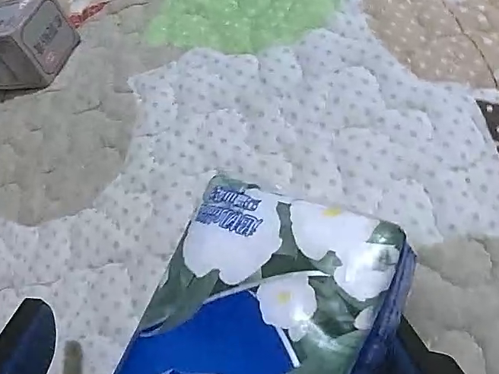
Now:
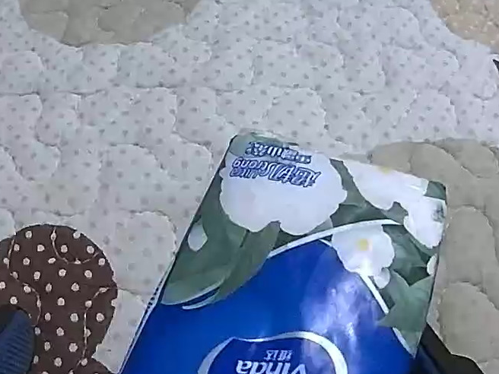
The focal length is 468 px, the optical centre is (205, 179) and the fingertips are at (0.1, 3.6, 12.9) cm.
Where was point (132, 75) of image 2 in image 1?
[83, 255]
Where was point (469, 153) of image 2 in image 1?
[450, 257]
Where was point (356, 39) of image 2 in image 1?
[303, 136]
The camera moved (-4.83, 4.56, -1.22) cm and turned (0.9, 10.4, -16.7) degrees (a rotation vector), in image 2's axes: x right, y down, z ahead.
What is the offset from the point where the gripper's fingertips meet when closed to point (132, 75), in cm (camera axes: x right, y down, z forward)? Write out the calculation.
Match in image 1: (83, 255)
Lens distortion: small
With the camera's turn undone = (83, 255) rotated by (-0.9, -10.4, 16.7) degrees = (-32, 214)
Disparity in x = -32 − 132 = -164 px
Pixels from centre = -32 − 205 = -237 px
Depth = (focal length × move right − pixels from centre × move ahead) ÷ disparity = (468 × (-4.83) − (-237) × (-1.22)) ÷ (-164) = (-2260.44 − 289.14) ÷ (-164) = -2549.58 ÷ (-164) = 15.5 cm
Right of the camera = (x − centre x) × depth ÷ focal length = (132 − 205) × 15.5 ÷ 468 = -2.4 cm
Down from the camera = (y − centre y) × depth ÷ focal length = (75 − 179) × 15.5 ÷ 468 = -3.4 cm
Offset = (right, down, depth) − fingertips = (-2.4, -3.4, 15.5) − (0.1, 3.6, 12.9) = (-2.5, -7.0, 2.6) cm
Between the fingers? no
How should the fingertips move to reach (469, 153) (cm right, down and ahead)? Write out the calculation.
Match in image 1: (450, 257)
Lens distortion: too large to triangulate
Estimated depth ≈ 13.1 cm
Right of the camera ≈ 8.4 cm
Down from the camera ≈ -0.8 cm
Offset = (right, down, depth) − fingertips = (8.4, -0.8, 13.1) − (0.1, 3.6, 12.9) = (8.3, -4.4, 0.2) cm
Between the fingers? no
